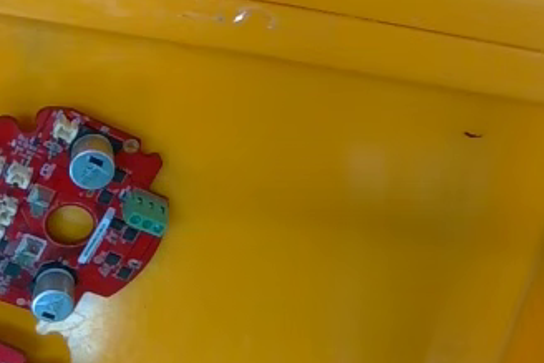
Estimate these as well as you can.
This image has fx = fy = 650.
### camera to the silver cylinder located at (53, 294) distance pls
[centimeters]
Roughly 25.3 centimeters

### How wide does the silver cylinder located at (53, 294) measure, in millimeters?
Roughly 15 millimeters

